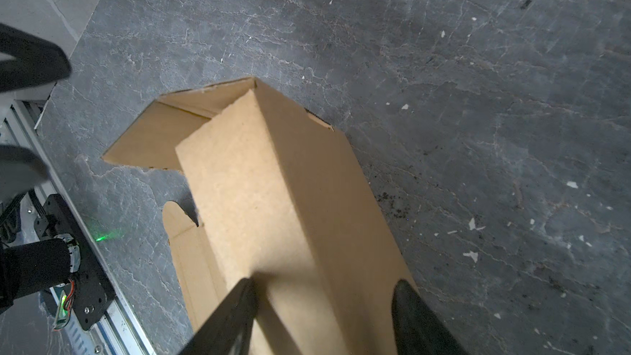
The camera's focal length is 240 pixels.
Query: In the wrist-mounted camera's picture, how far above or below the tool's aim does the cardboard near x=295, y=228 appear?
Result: 1.0 inches up.
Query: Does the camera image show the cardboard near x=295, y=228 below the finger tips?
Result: No.
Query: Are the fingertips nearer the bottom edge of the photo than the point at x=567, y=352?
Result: No.
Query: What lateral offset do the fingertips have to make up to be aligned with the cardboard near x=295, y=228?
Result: 0.4 inches left.
